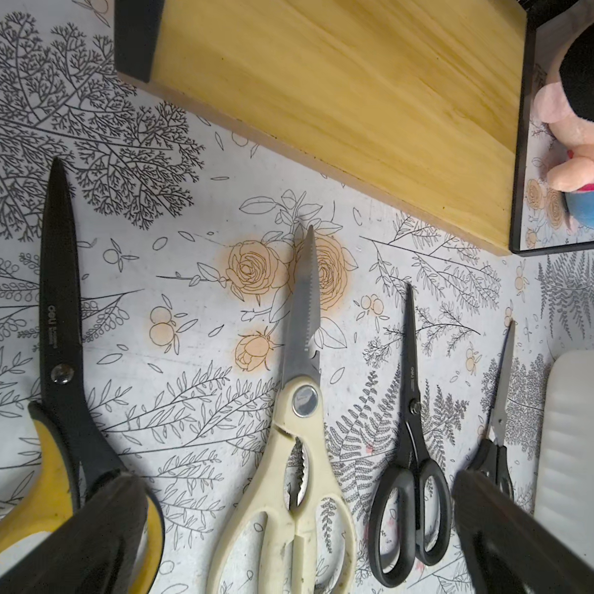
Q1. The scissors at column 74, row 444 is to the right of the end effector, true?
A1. Nope

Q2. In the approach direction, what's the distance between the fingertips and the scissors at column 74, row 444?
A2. 2.5 cm

